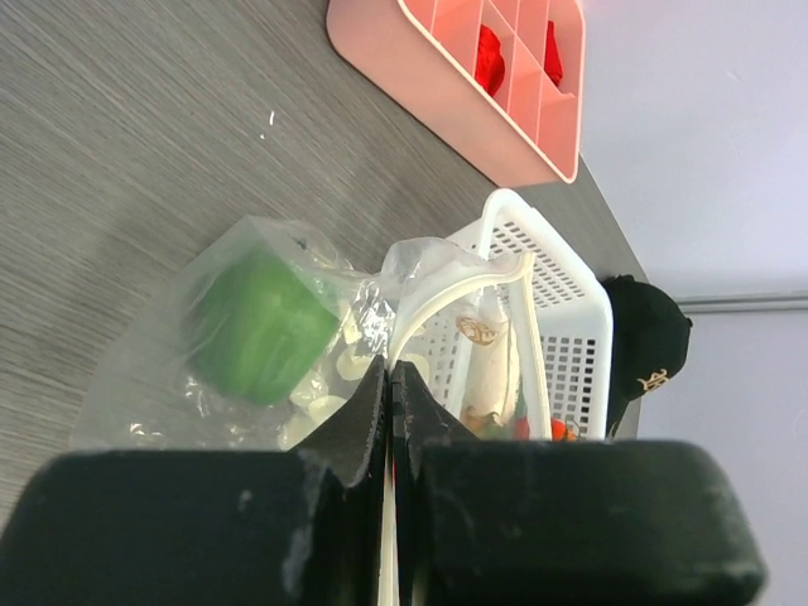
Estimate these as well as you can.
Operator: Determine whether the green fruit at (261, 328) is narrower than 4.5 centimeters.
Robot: no
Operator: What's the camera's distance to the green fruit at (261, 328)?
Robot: about 29 centimeters
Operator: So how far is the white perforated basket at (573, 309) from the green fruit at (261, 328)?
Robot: about 35 centimeters
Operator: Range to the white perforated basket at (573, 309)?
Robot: about 53 centimeters
